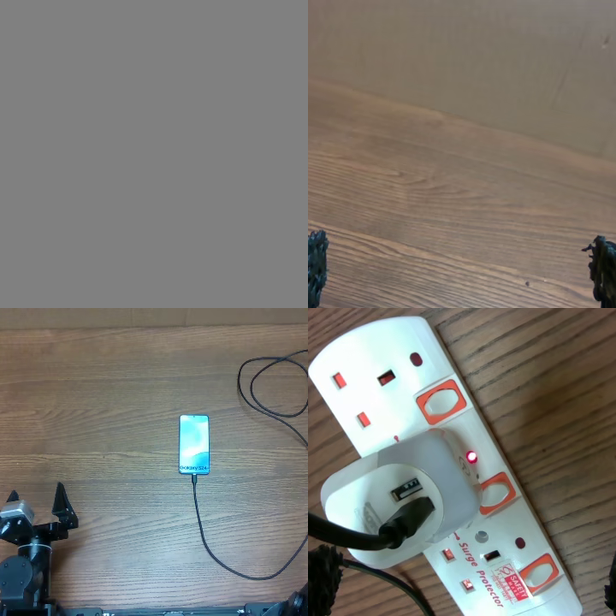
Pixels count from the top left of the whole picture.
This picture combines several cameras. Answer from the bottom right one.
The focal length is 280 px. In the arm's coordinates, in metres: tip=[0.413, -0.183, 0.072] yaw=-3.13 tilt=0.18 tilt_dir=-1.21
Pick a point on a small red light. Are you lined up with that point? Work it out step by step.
Small red light: at (472, 457)
Where the gripper would land: (484, 500)
Gap right in the image ≈ -0.006 m
Gap up in the image ≈ 0.024 m
Image right, in the arm's axes = (cos(yaw), sin(yaw)) = (cos(-3.13), sin(-3.13)) = (-1.000, -0.012)
Image up, in the arm's axes = (-sin(yaw), cos(yaw)) = (0.012, -1.000)
Move = gap right * image right + gap up * image up = -0.006 * (-1.000, -0.012) + 0.024 * (0.012, -1.000) = (0.006, -0.024) m
Target = tip + move = (0.413, -0.183) + (0.006, -0.024) = (0.419, -0.207) m
Length of the move = sqrt(0.006^2 + (-0.024)^2) = 0.025 m
Lined up (within 0.02 m)? 0.025 >= 0.02, so no
